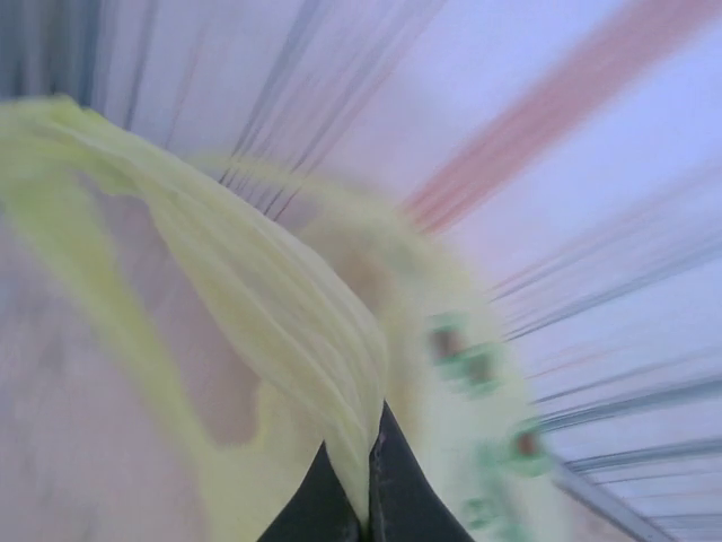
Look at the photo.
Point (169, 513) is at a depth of 26.9 centimetres.
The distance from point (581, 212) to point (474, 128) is 8.9 centimetres.
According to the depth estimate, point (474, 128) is 26.7 centimetres from the camera.
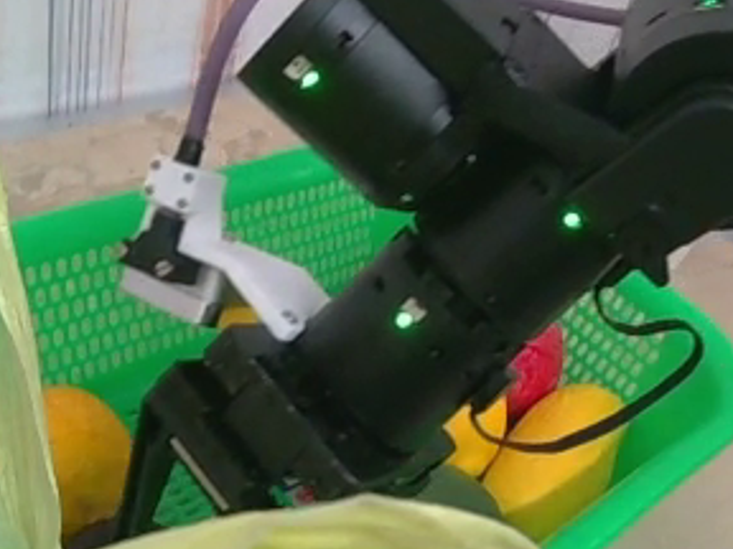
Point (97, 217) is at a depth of 45.8 centimetres.
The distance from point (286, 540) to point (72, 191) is 56.9 centimetres.
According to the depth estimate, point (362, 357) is 30.9 centimetres from the camera.
